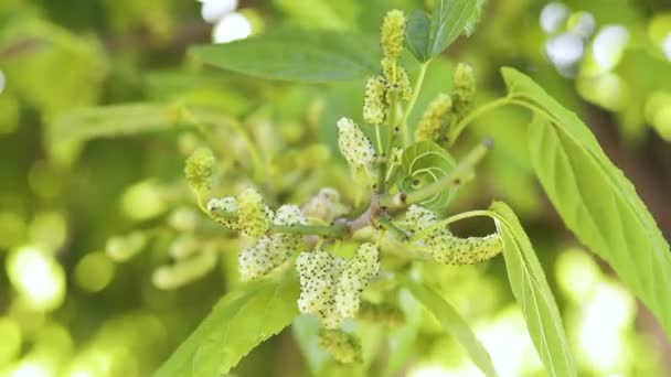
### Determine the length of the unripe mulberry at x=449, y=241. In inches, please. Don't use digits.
one inch

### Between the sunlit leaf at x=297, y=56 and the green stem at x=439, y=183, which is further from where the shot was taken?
the sunlit leaf

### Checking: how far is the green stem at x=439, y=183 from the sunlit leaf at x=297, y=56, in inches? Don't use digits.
five inches

